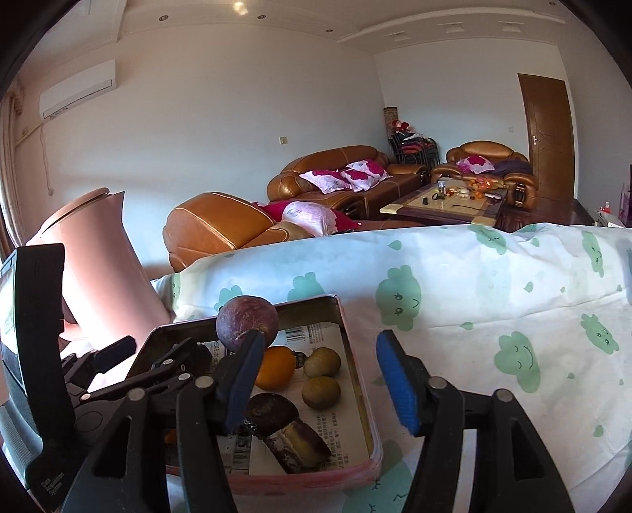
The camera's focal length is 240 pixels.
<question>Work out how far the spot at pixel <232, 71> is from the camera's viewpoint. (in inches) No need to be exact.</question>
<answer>about 71 in</answer>
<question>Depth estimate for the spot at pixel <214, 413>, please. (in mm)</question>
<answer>about 60 mm</answer>
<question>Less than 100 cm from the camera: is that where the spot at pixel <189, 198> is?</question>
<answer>no</answer>
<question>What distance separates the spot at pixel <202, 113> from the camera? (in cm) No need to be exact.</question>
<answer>about 177 cm</answer>
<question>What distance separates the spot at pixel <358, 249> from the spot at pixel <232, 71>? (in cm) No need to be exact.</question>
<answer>about 280 cm</answer>
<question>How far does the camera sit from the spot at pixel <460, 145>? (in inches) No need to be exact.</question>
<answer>about 122 in</answer>
